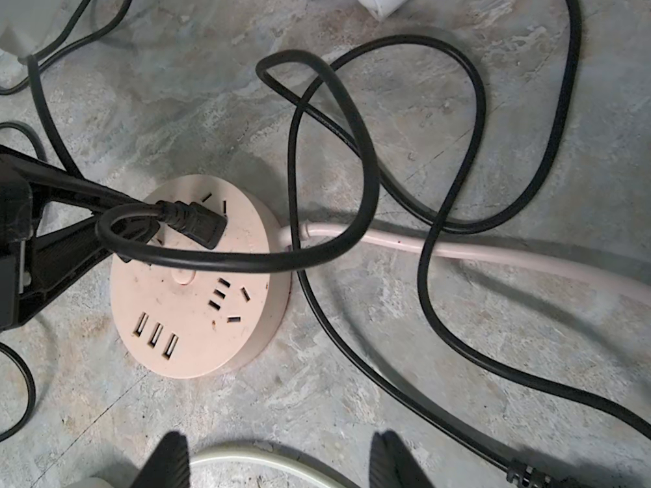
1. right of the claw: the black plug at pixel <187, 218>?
no
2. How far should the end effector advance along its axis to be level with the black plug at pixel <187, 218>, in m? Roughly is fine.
The black plug at pixel <187, 218>: 0.14 metres.
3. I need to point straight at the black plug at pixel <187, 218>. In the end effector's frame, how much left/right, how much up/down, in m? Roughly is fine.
Move 0.04 metres left and 0.02 metres down.
